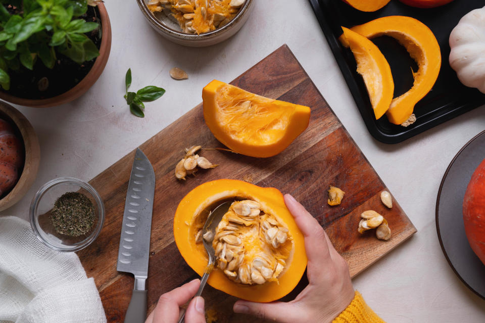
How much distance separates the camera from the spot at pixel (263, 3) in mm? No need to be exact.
It's 632 mm away.
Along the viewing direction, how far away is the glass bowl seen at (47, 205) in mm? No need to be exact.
Roughly 597 mm.
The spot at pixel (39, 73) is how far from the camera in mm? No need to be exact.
Looks like 539 mm.
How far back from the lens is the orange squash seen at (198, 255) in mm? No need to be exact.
It's 550 mm away.
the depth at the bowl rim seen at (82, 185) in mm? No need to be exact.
588 mm, roughly.
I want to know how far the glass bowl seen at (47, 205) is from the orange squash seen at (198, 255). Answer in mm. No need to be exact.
About 204 mm.
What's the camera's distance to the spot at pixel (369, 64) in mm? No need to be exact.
That's 603 mm.
